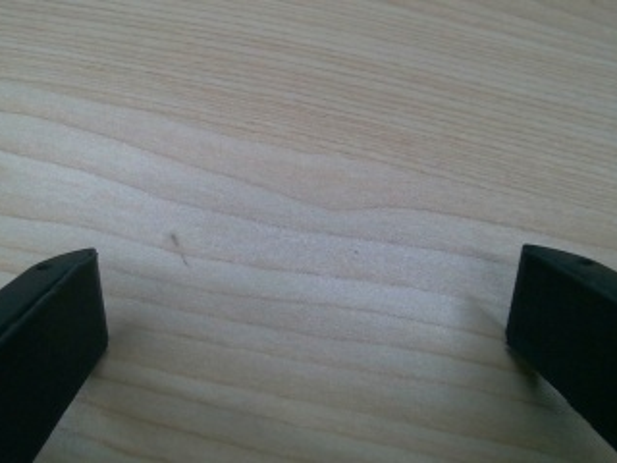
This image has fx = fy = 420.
Next, the distance between pixel 155,411 and pixel 471,139. Measure in centimeters. Format: JSON
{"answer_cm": 11.0}

Compared with pixel 411,371, is pixel 498,116 farther from the camera? Format: JSON
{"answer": true}

Let me know the depth of pixel 585,348. Measure in centimeters. Format: JSON
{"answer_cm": 7.1}

How far are pixel 498,116 and pixel 585,348 from each other (centimeters)? Format: JSON
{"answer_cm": 8.1}

What's the length of the vector from pixel 346,298 to pixel 411,371 (centimeters)? Format: JSON
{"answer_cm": 2.1}

Which one is closer up, pixel 346,298 or pixel 471,139? Format: JSON
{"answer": "pixel 346,298"}

